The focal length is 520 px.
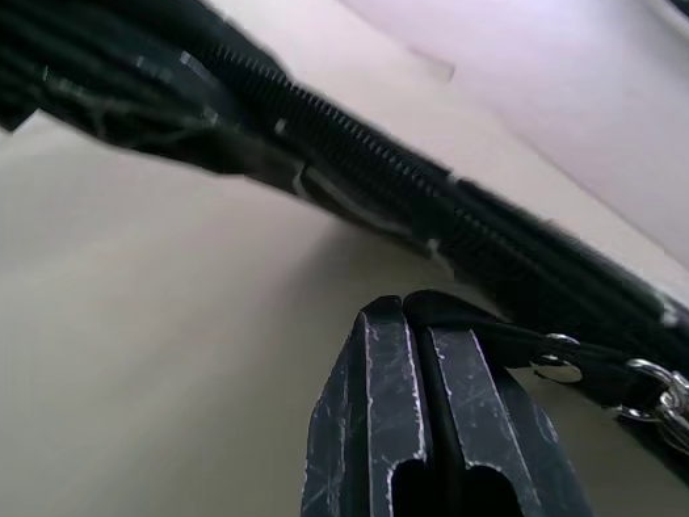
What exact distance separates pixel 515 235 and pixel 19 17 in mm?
107

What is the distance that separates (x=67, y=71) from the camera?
10.7 centimetres

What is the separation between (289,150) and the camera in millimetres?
98

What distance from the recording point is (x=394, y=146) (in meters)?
0.088

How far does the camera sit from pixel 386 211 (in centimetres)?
8.9

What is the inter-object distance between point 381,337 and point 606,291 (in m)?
0.035

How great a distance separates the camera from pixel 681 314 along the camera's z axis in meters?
0.074

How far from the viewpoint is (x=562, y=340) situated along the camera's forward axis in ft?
0.249

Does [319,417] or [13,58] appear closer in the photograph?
[319,417]

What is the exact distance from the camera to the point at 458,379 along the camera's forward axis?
0.219ft

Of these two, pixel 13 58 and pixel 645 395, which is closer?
pixel 645 395

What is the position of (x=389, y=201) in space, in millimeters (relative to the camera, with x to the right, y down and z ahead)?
(8, -10, 89)

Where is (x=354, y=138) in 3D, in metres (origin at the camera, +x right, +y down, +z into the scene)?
(0.002, -0.021, 0.091)

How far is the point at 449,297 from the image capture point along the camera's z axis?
0.087 meters

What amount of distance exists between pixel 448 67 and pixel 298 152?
22.9 cm

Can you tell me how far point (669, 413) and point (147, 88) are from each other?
100 mm

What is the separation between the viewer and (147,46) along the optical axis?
0.096m

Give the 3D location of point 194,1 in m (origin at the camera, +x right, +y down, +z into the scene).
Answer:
(-0.029, -0.050, 0.100)

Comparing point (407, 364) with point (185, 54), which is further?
point (185, 54)
